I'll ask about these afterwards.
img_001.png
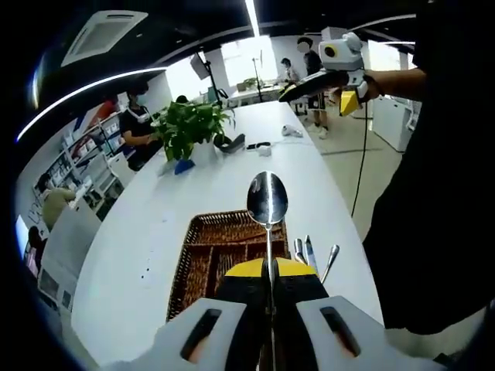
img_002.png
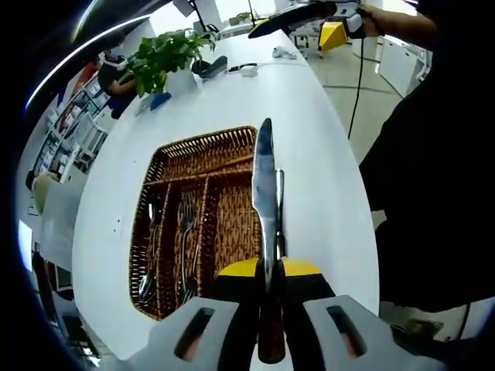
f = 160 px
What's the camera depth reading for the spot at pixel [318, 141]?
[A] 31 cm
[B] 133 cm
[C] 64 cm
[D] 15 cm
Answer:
A
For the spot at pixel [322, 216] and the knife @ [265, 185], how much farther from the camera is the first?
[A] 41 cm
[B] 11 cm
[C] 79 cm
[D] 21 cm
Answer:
B
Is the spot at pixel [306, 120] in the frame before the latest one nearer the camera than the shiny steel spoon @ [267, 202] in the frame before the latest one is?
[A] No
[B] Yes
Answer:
A
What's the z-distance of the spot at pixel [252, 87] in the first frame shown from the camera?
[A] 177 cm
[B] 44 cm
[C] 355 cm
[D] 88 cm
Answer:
C
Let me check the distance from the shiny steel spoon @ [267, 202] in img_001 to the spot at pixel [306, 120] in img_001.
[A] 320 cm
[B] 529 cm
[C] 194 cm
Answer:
A
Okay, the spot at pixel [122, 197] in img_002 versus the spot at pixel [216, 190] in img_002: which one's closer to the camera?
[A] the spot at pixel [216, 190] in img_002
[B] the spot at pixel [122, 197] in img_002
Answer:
A
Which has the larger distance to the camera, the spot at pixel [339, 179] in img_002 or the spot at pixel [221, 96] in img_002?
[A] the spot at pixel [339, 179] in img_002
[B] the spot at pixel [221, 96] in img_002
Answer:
B
